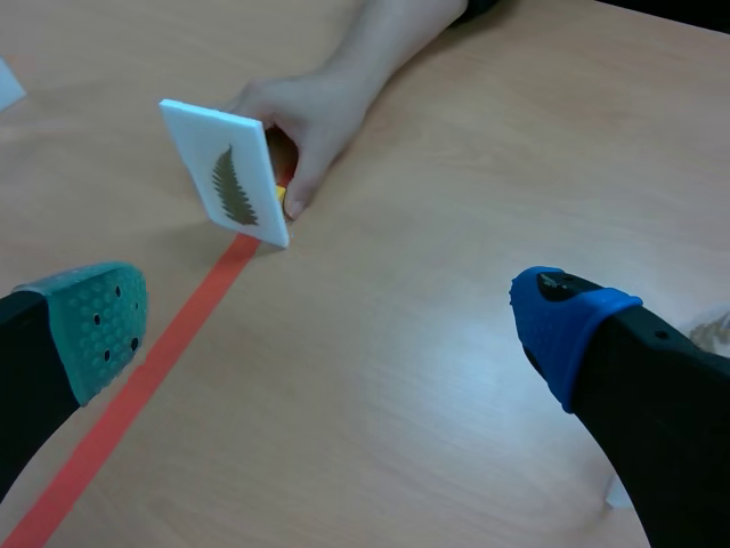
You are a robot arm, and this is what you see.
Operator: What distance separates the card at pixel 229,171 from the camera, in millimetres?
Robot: 279 millimetres.
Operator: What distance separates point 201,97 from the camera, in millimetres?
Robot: 406 millimetres.
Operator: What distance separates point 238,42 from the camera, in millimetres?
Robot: 443 millimetres.
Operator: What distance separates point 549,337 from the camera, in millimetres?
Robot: 98 millimetres.
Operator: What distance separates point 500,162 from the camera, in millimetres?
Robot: 373 millimetres.
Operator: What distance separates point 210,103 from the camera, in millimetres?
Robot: 403 millimetres.
